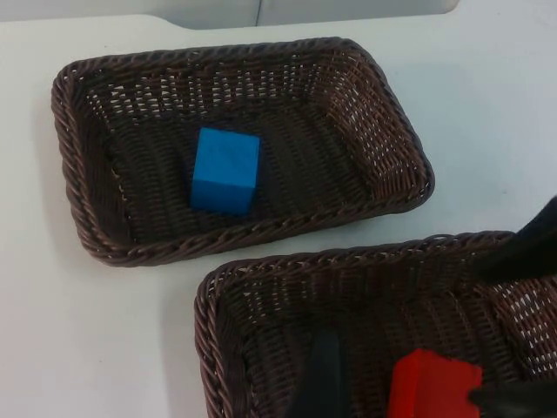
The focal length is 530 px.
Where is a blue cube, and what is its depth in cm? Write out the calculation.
Location: (224, 171)
Endpoints: (219, 211), (231, 132)
Apparent size = sqrt((231 - 219)^2 + (211 - 132)^2) = 80 px
Physical size: about 6.7 cm
Distance = focal length * physical size / apparent size = 530 * 6.7 / 80 = 44.4 cm
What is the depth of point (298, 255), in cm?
40.2
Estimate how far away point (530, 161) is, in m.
0.590
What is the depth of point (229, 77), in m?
0.492
